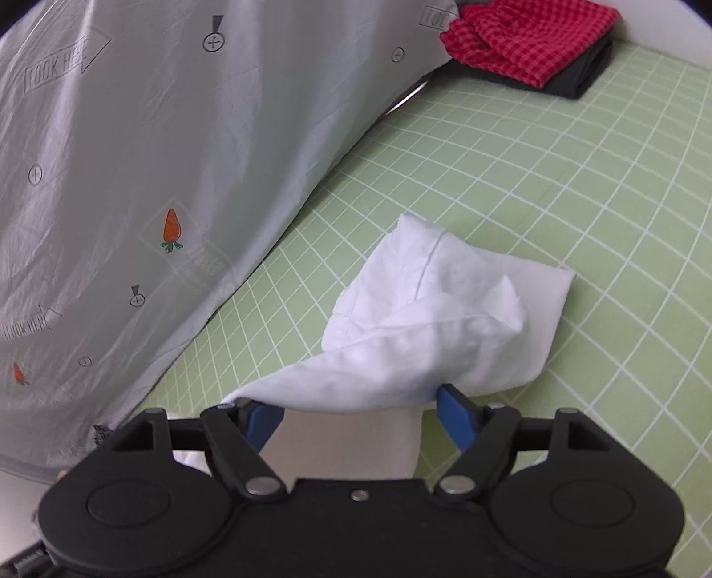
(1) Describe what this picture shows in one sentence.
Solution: A black gripper with blue fingertips is at a white cloth on a surface with a grid of pale lines, with a printed sheet hanging on the left and folded checked fabric at the back.
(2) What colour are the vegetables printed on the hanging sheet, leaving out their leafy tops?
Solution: The printed vegetables are orange.
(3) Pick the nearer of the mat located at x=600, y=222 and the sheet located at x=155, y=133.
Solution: The mat
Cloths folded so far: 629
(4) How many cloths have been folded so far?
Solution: 629 cloths
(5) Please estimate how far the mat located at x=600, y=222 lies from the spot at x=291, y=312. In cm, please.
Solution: 36.1 cm
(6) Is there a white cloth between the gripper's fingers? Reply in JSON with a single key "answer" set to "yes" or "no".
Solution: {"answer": "yes"}
